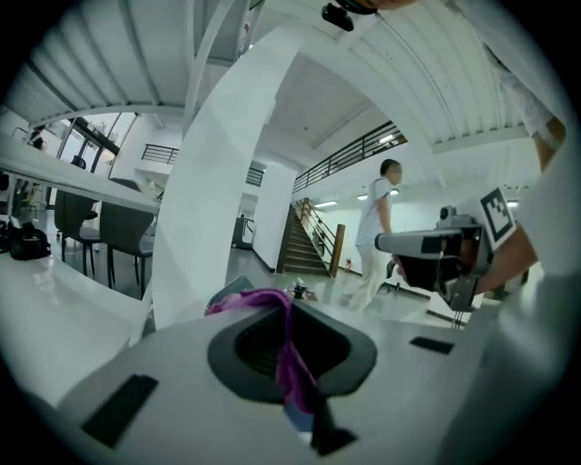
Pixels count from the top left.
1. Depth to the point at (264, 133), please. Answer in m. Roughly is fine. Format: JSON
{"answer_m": 4.7}
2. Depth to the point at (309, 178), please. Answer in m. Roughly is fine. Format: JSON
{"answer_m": 5.0}
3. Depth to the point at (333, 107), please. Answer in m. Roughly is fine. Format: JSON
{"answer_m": 3.2}
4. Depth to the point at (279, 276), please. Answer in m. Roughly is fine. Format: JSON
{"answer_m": 2.4}
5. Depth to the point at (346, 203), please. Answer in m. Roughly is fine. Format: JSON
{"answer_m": 4.2}
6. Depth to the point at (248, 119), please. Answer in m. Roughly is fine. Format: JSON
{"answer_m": 0.4}
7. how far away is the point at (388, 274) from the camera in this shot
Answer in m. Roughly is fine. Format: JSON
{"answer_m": 2.4}
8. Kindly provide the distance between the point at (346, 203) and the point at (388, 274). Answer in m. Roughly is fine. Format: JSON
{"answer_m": 2.5}
